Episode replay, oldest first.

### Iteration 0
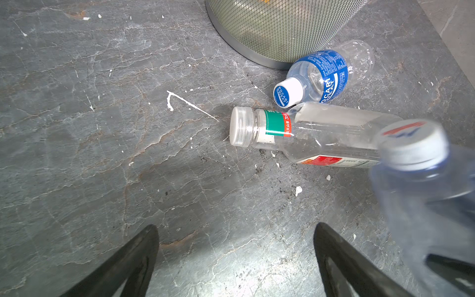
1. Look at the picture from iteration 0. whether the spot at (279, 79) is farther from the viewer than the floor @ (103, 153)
yes

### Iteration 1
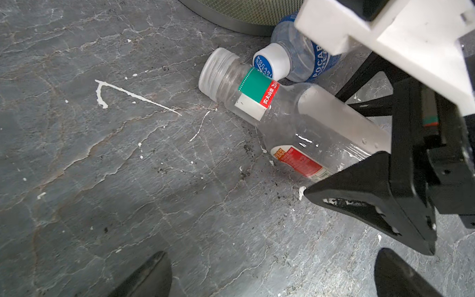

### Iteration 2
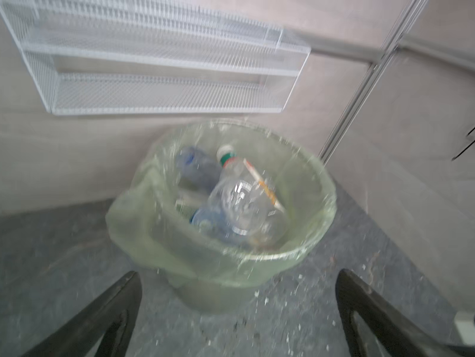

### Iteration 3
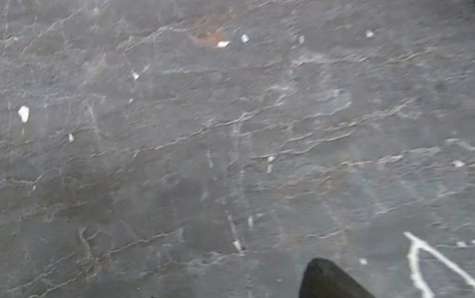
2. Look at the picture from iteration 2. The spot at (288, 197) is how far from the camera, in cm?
39.1
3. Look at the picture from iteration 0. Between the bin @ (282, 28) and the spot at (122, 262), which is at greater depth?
bin @ (282, 28)
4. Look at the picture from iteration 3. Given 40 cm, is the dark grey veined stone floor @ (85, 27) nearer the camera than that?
yes
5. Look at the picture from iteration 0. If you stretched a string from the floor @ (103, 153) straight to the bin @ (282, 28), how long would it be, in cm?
23.2
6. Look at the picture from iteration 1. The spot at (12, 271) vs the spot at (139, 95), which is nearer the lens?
spot at (12, 271)
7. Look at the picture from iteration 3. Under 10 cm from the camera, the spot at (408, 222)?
no
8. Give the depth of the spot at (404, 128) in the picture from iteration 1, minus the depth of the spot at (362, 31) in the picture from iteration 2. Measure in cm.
-44.5
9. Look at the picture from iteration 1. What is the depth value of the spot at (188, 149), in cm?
20.5
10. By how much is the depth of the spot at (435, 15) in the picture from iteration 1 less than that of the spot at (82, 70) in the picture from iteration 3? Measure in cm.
15.9
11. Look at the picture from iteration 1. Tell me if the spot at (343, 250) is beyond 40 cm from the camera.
no
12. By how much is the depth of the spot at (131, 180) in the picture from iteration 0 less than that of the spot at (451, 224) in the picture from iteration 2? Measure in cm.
41.4
